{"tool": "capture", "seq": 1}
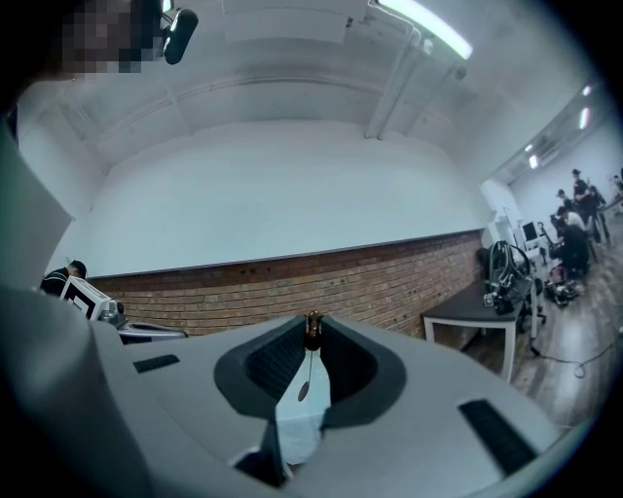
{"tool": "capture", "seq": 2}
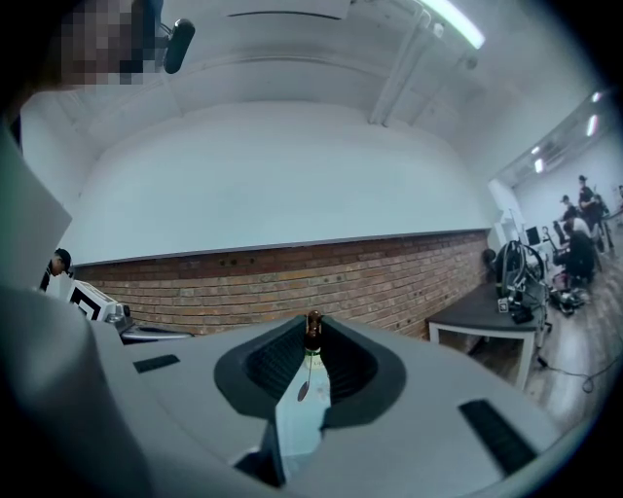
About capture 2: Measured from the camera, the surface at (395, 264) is 1.006 m away.
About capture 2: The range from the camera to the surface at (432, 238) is 1.138 m.
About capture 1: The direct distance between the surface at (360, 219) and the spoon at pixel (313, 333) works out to 1.106 m.
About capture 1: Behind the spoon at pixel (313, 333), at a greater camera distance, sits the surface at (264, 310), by 0.849 m.
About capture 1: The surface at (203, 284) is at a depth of 0.935 m.
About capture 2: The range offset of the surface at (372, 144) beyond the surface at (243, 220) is 0.369 m.
